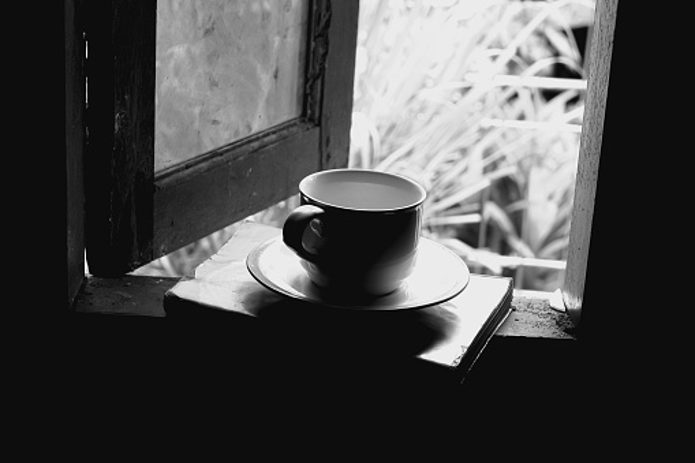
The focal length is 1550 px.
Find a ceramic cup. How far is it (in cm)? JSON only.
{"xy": [357, 230], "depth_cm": 99.9}
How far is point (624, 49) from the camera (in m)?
1.02
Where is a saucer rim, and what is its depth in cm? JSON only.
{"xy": [322, 303], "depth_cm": 100.9}
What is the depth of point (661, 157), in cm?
103.7
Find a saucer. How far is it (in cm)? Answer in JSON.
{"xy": [410, 294], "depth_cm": 104.0}
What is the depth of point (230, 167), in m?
1.16
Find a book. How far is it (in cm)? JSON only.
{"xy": [342, 328], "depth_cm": 101.8}
